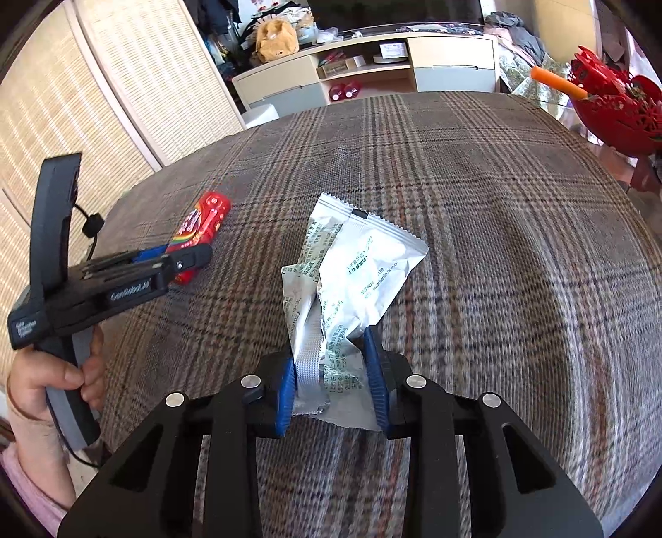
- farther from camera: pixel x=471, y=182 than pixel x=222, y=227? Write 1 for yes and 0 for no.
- 0
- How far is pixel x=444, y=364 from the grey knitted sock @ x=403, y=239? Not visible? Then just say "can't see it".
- can't see it
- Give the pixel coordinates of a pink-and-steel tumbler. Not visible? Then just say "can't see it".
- can't see it
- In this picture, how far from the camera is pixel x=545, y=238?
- 12.6 centimeters.
